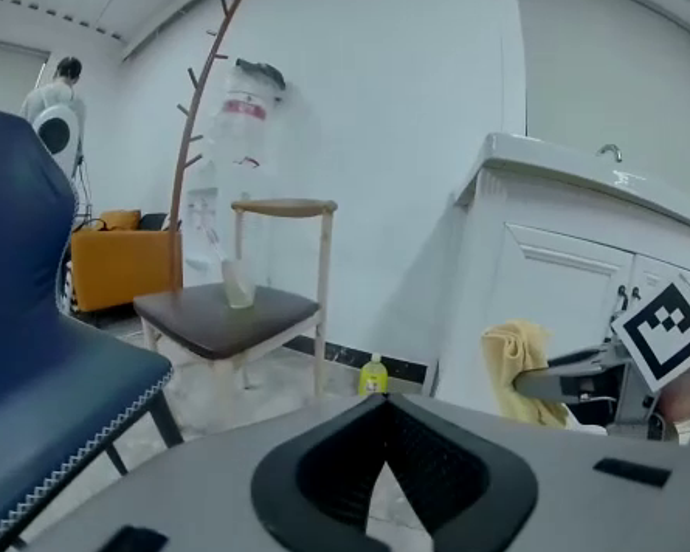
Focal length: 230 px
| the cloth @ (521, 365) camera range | 197mm |
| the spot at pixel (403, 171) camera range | 849mm |
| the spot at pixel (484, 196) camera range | 349mm |
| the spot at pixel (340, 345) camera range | 1064mm |
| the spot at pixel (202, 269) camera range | 946mm |
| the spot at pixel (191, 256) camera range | 972mm |
